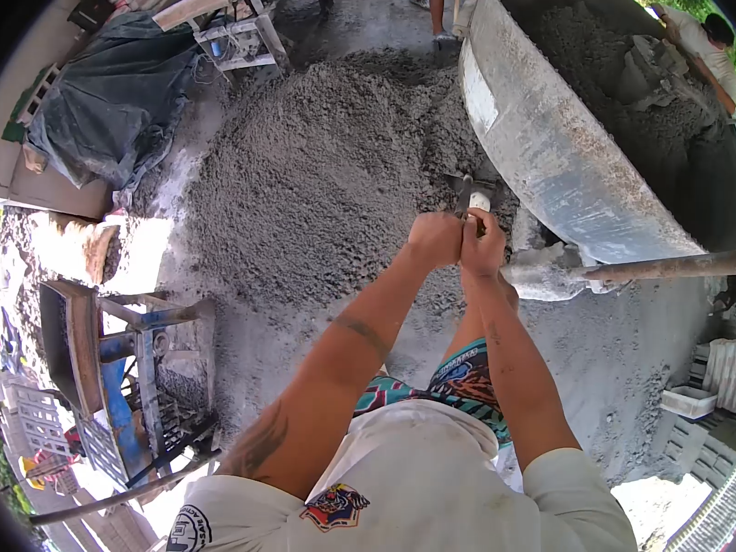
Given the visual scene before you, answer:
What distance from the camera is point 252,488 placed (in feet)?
0.585

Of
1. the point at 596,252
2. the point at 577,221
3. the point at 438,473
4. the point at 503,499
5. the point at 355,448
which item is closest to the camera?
the point at 503,499

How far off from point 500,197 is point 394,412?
1005 millimetres

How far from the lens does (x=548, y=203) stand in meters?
0.755

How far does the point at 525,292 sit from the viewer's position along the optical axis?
1060 mm

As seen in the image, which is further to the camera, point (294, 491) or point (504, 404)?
point (504, 404)

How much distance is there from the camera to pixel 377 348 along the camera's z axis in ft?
1.169

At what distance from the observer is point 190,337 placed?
5.307ft

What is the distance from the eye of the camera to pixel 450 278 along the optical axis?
1346mm

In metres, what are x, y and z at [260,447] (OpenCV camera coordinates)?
(-0.103, 0.158, 0.218)

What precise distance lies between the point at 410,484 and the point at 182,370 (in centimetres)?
200.2

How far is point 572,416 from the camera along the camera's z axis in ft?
4.340

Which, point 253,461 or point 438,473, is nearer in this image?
point 253,461

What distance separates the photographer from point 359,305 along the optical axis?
39.2 centimetres

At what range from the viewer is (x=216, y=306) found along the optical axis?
157.1 cm

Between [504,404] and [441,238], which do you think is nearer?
[504,404]

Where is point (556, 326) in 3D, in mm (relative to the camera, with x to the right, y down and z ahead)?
(1142, 301, 1434)

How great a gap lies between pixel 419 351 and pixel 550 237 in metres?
0.880

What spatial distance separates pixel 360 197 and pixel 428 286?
1.781 ft

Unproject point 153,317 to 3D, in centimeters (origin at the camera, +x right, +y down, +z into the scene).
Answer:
(-101.6, 18.4, 105.5)

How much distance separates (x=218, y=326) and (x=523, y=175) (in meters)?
1.764

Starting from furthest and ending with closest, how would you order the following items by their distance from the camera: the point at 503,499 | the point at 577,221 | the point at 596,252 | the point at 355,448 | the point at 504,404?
1. the point at 596,252
2. the point at 577,221
3. the point at 355,448
4. the point at 504,404
5. the point at 503,499

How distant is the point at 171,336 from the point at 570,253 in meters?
2.364
